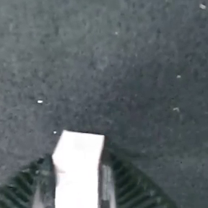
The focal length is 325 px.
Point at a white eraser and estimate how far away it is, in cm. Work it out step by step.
Pixel: (77, 204)
Opposite edges: (55, 195), (99, 198)
Apparent size = √((99 - 55)² + (198 - 195)²) = 44 px
Actual size ≈ 1.8 cm
Distance = focal length · actual size / apparent size = 325 · 1.8 / 44 = 13.3 cm
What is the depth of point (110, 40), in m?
0.104
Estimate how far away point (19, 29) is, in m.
0.106
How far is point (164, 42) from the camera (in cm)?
10.2
